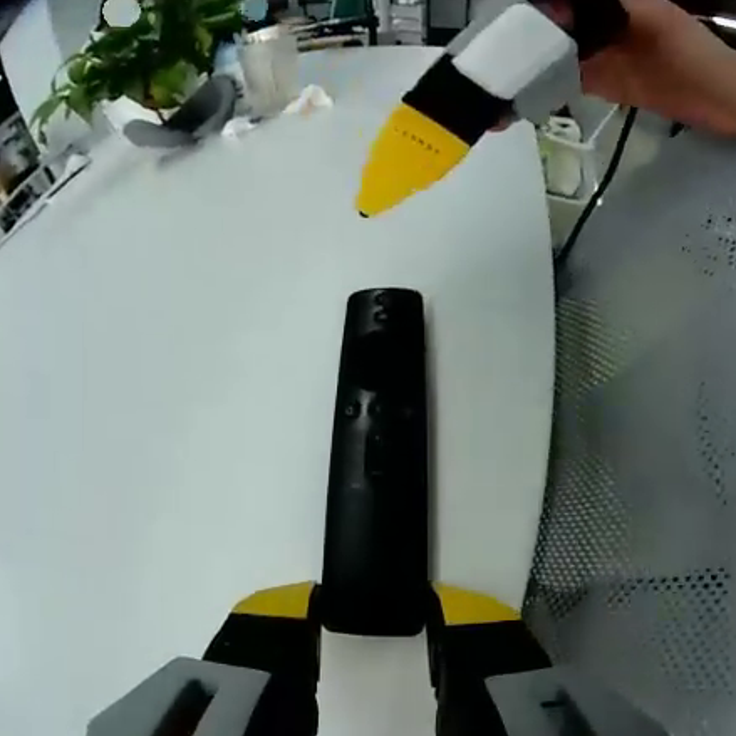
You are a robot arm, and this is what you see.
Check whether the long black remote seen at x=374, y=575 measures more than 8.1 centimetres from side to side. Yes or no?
no
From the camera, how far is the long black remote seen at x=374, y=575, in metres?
approximately 0.104 metres
